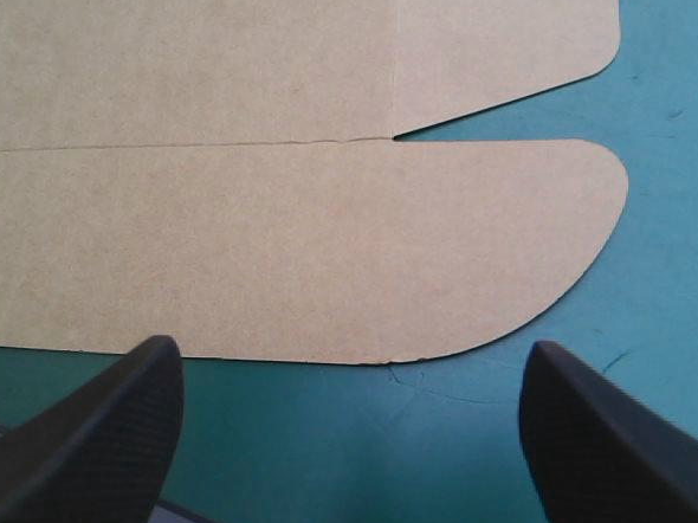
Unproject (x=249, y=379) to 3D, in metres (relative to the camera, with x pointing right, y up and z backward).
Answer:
(-0.040, -0.047, -0.237)

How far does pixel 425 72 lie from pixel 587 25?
0.073 m

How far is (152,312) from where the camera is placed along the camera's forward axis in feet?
0.826

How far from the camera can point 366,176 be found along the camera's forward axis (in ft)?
0.833

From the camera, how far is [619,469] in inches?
3.36

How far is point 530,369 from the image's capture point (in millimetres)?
118

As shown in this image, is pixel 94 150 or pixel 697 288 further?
pixel 94 150

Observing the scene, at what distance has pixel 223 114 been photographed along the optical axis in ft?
0.906

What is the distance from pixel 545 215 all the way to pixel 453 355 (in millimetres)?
67

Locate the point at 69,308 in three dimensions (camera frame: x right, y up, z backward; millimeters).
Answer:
(-123, -20, -259)

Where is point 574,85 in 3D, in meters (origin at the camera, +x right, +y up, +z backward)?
(0.097, 0.076, -0.249)

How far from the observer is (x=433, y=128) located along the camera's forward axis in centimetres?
25.6

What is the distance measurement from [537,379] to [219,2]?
0.262 m

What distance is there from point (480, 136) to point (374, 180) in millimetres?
50

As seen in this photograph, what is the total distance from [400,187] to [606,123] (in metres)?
0.089

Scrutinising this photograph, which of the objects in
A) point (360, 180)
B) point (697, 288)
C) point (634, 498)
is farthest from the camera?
point (360, 180)

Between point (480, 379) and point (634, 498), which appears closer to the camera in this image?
point (634, 498)

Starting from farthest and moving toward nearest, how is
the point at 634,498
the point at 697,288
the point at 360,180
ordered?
the point at 360,180 → the point at 697,288 → the point at 634,498

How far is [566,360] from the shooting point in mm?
110

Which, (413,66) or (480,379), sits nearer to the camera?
(480,379)

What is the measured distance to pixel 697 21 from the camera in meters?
0.248

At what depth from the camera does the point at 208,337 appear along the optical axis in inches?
9.62

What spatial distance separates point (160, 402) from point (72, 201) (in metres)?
0.199
